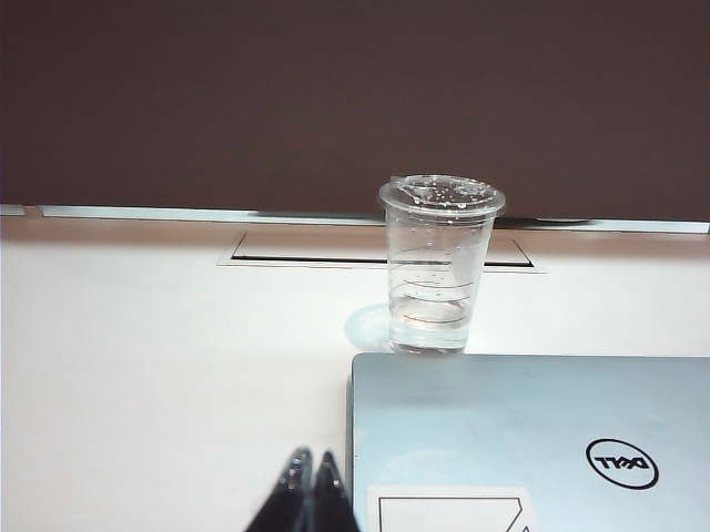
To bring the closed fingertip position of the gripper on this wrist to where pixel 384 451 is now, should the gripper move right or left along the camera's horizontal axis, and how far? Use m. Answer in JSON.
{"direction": "right", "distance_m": 0.021}

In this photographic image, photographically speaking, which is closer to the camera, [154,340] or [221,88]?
[154,340]

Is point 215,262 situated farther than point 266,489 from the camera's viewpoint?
Yes

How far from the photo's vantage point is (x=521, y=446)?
12.42 inches

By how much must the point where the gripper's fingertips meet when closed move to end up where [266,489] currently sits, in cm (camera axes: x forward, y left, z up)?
(20.8, 4.9, -9.5)

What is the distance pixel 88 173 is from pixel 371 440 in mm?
594

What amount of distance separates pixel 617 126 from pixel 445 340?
1.476 feet

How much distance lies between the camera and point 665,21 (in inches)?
24.07

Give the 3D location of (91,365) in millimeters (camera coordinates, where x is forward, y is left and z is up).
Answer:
(411, 221, -79)

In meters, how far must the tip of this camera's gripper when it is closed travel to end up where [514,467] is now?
0.241

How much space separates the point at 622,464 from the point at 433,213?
19.5 cm

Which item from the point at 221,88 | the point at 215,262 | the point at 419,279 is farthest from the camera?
the point at 221,88

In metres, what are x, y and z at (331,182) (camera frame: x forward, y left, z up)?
(0.704, 0.047, 0.119)

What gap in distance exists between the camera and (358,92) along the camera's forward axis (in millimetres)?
650

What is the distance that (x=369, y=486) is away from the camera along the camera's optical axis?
0.284 meters

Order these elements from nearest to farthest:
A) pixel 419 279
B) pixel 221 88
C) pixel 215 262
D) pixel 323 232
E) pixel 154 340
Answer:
1. pixel 419 279
2. pixel 154 340
3. pixel 215 262
4. pixel 221 88
5. pixel 323 232

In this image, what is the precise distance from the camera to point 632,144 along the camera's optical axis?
2.223ft

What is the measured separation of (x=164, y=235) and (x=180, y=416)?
1.246 feet

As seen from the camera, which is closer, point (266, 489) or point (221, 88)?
point (266, 489)

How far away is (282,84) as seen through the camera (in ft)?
2.118

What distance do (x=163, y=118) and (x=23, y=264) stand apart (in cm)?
24.6

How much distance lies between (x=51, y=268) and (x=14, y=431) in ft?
0.934

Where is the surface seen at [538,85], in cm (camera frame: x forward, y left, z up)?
(64.5, -22.2, 23.2)

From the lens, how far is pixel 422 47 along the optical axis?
0.625 m

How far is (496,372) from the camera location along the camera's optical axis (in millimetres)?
385

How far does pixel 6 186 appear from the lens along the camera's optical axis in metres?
0.709

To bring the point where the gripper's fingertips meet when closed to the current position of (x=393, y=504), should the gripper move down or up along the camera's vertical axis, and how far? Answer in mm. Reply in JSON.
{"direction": "down", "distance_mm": 91}
